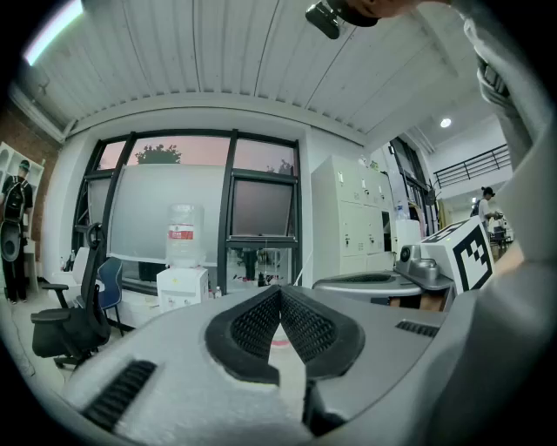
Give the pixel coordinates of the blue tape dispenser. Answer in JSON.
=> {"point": null}
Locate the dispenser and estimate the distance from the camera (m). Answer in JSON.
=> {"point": [183, 288], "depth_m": 0.67}
